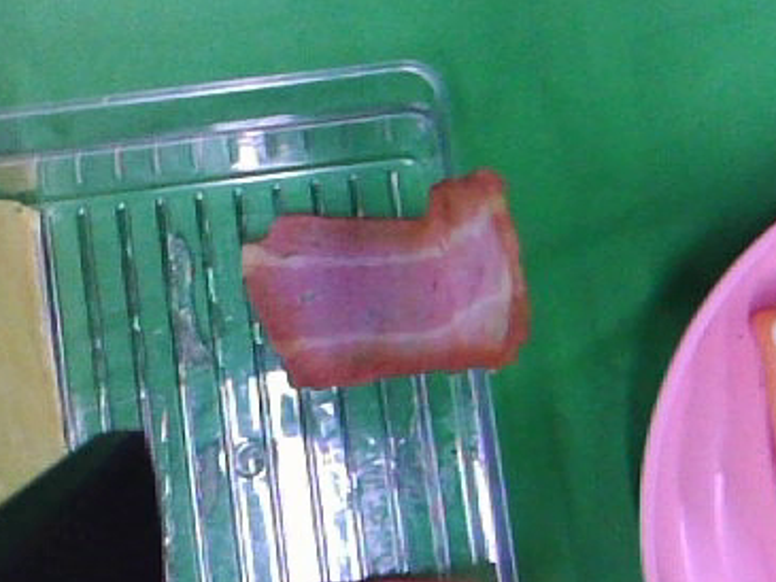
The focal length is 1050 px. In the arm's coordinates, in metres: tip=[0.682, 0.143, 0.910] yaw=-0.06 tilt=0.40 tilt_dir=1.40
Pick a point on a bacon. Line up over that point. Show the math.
Bacon: at (360, 300)
Where the gripper would land: (440, 364)
Offset right in the image ≈ -0.022 m
Offset up in the image ≈ 0.015 m
Image right, in the arm's axes = (cos(yaw), sin(yaw)) = (cos(-0.06), sin(-0.06)) = (0.998, -0.060)
Image up, in the arm's axes = (-sin(yaw), cos(yaw)) = (0.060, 0.998)
Move = offset right × image right + offset up × image up = -0.022 × (0.998, -0.060) + 0.015 × (0.060, 0.998) = (-0.021, 0.016) m
Target = tip + move = (0.682, 0.143) + (-0.021, 0.016) = (0.661, 0.159) m
Length of the move = √((-0.021)² + 0.016²) = 0.026 m
Lined up to begin with (within 0.02 m)? 0.026 ≥ 0.02, so no
